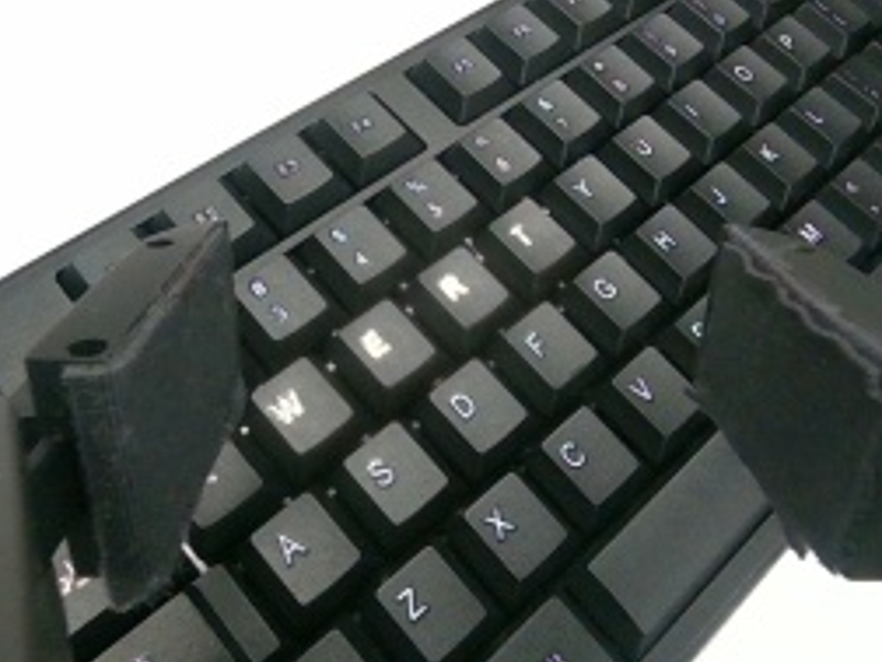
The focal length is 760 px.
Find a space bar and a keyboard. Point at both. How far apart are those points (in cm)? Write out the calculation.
Space bar: pixel (645, 579), depth ≈ 12.5 cm
Keyboard: pixel (484, 541), depth ≈ 12.3 cm
Gap across the image ≈ 2.8 cm
Depth gap = 12.5 - 12.3 = 0.2 cm
Straight-line distance = √(gap across the image² + depth gap²) = √(2.8² + 0.2²) = 2.8 cm
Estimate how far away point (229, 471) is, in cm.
12.3
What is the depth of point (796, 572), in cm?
14.7
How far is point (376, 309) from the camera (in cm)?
13.8
